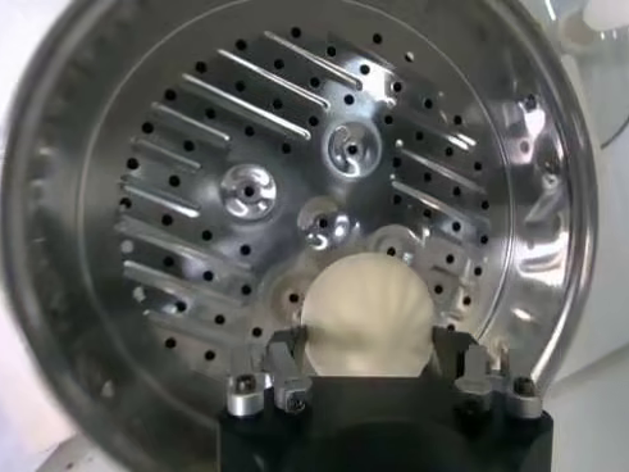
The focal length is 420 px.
which one is more distant the baozi at (368, 314) or the perforated floor at (256, 193)
the perforated floor

What's the depth to point (153, 313)?
about 0.261 metres

Where along the depth axis is point (283, 423), counting from the camera?
about 0.139 metres

Does the gap between the lens and point (50, 257) exceed 0.1 metres?
yep

Taking 0.4 metres as the threshold, is point (131, 448) beyond it from the camera?
nope

does point (393, 101) sit closer to the lens than point (588, 160) does
nope

